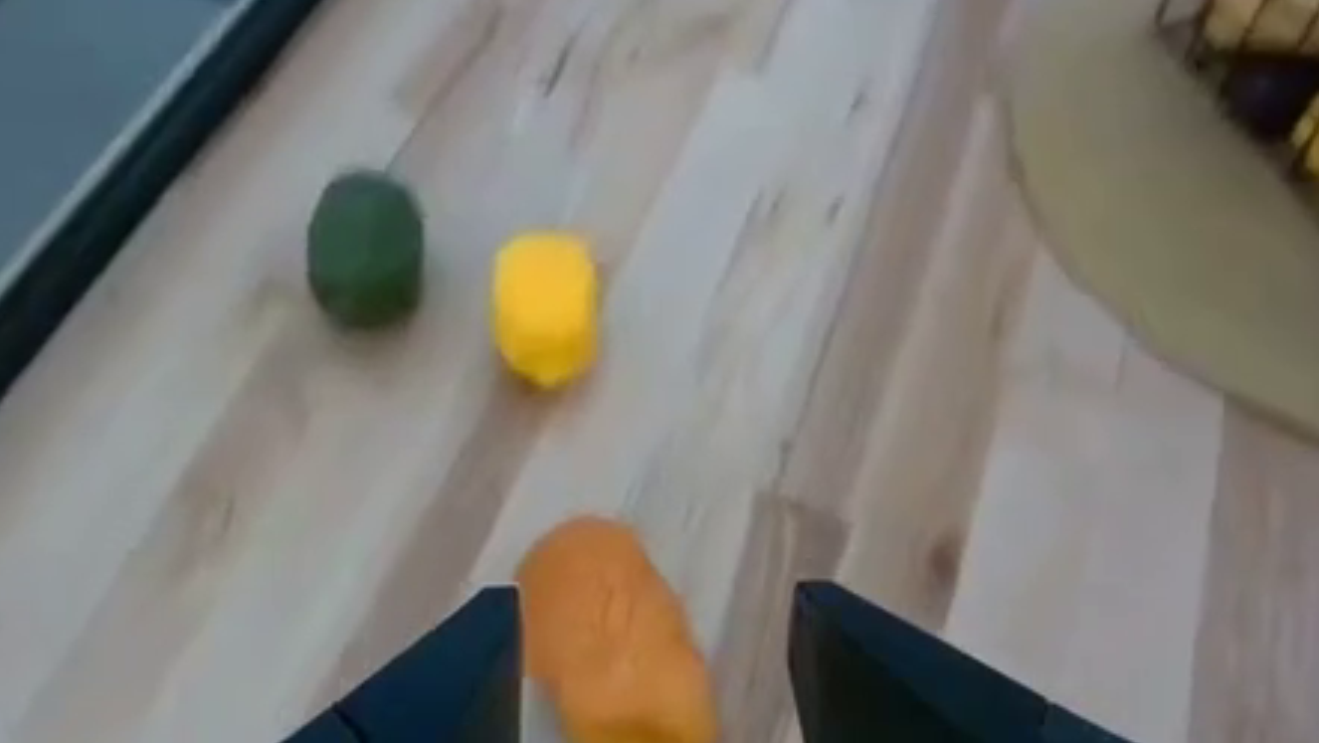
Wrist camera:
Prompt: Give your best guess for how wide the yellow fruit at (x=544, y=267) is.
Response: about 41 millimetres

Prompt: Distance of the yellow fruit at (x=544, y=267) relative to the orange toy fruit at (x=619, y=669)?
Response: about 172 millimetres

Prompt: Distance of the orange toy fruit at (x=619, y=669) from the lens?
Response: about 308 millimetres

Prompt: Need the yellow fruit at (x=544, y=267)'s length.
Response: about 64 millimetres

